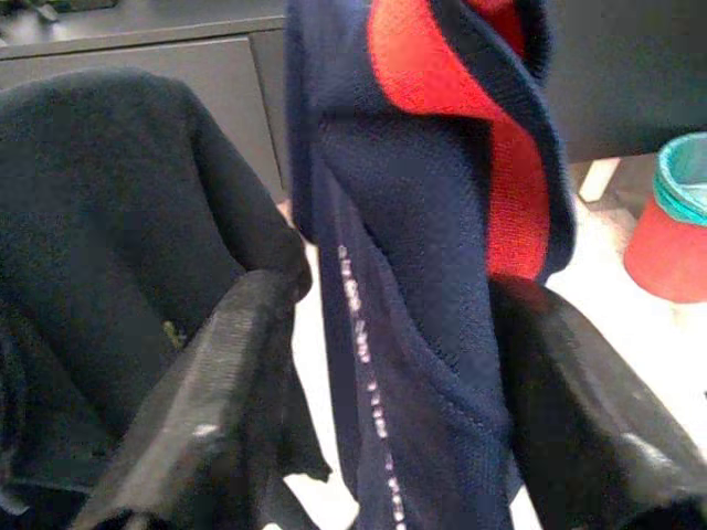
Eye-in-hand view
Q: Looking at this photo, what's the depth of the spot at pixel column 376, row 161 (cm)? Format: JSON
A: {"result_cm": 7.3}
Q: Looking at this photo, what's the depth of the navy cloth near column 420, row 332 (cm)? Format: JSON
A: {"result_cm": 7.4}
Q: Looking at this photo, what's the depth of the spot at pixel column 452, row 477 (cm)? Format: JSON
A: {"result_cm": 7.4}
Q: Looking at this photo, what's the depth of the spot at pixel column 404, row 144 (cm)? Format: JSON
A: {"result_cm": 7.1}
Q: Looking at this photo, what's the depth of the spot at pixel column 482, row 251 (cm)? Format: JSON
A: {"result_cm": 7.5}
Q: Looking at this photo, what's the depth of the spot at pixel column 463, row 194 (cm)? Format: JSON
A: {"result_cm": 7.2}
